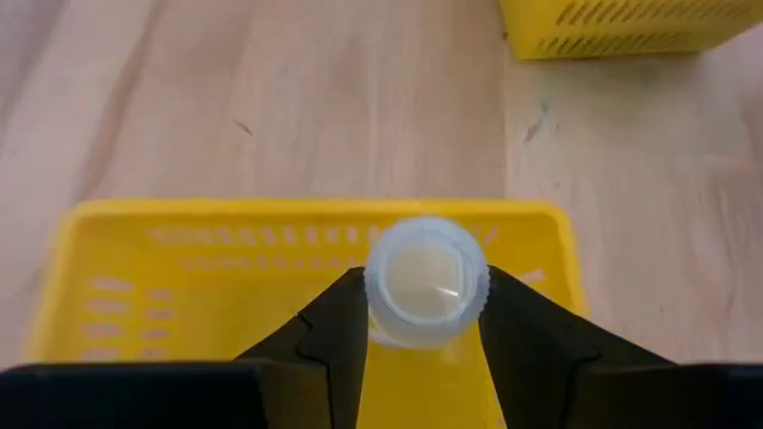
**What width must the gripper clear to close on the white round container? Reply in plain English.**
Around 30mm across.

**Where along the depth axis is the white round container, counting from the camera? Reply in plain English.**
That's 94mm.

